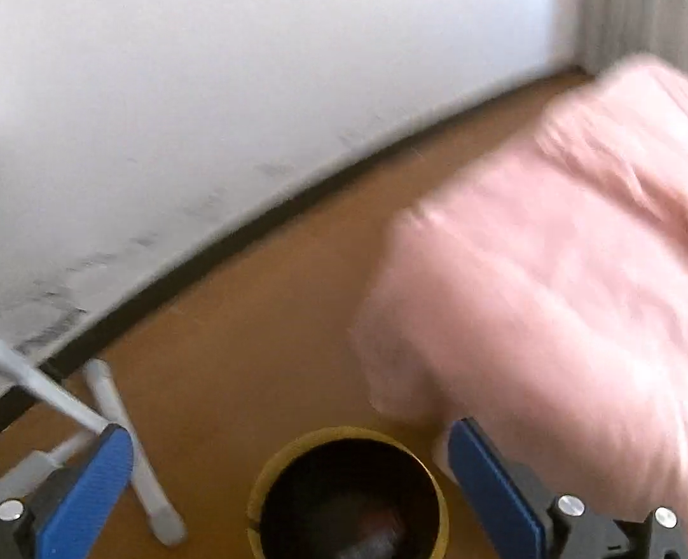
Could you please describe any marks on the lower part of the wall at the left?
There are dark, scuffed patches on the white wall just above the skirting.

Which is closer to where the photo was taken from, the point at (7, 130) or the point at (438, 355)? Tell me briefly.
the point at (438, 355)

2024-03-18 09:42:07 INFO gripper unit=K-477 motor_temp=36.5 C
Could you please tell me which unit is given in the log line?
K-477

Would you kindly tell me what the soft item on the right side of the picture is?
Pink bedding, like a duvet

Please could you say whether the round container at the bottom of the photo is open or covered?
The round container is open at the top.

